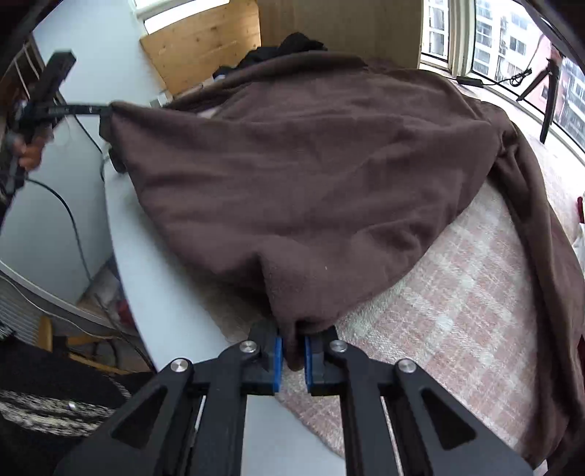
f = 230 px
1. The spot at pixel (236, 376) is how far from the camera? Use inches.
Roughly 2.5 inches.
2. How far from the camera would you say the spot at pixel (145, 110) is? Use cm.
Depth: 17.9 centimetres.
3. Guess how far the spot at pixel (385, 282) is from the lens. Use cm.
About 12.2 centimetres from the camera.
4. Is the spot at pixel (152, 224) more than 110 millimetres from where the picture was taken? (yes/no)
yes
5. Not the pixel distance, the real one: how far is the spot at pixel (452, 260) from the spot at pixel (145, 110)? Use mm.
It comes to 324 millimetres.
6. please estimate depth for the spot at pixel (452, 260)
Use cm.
Roughly 13.0 centimetres from the viewpoint.
